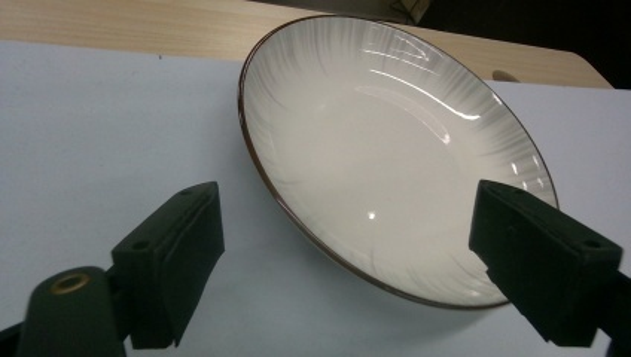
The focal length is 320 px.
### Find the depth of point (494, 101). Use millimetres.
214

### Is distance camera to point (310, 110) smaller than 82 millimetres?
Nope

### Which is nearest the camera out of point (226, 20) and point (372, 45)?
point (372, 45)

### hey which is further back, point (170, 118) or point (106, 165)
point (170, 118)

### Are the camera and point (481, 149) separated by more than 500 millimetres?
Nope

